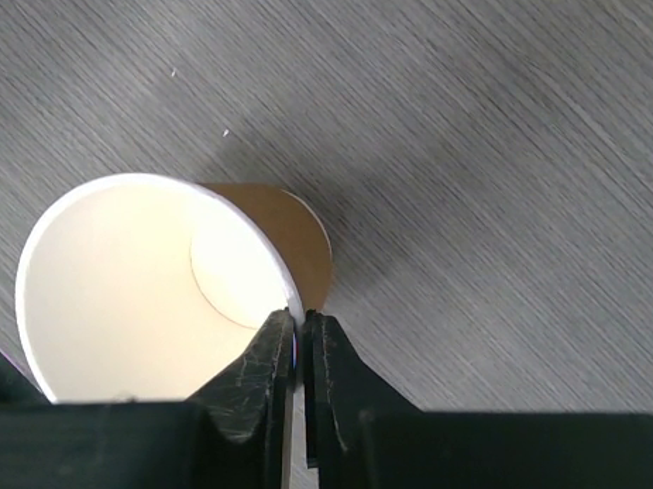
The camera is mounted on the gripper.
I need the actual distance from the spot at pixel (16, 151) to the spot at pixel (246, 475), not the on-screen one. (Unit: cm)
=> Approximately 25.7 cm.
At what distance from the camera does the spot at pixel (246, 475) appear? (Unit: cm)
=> The spot at pixel (246, 475) sits about 5.8 cm away.
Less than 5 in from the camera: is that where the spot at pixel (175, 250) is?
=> No
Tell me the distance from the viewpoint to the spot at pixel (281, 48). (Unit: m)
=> Approximately 0.233 m.
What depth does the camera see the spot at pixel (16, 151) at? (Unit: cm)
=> The camera is 26.2 cm from the spot at pixel (16, 151).
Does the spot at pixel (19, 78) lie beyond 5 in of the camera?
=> Yes
